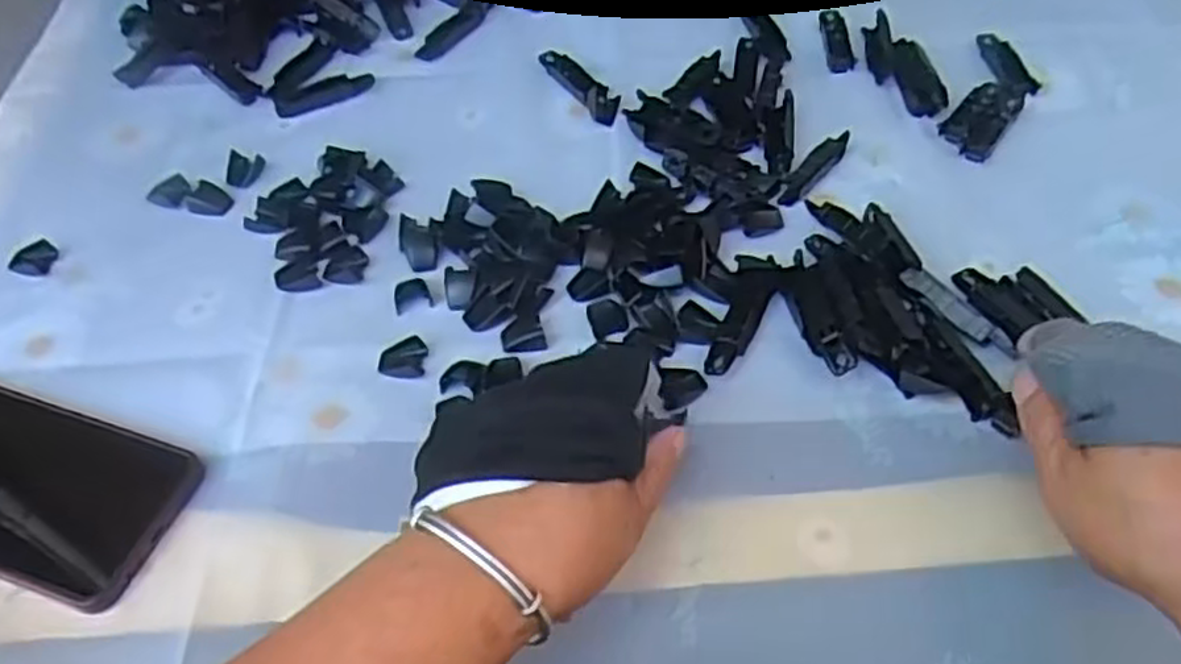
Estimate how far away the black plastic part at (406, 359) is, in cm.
44.9
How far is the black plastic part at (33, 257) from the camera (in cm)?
50.6
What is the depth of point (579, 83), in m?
0.58
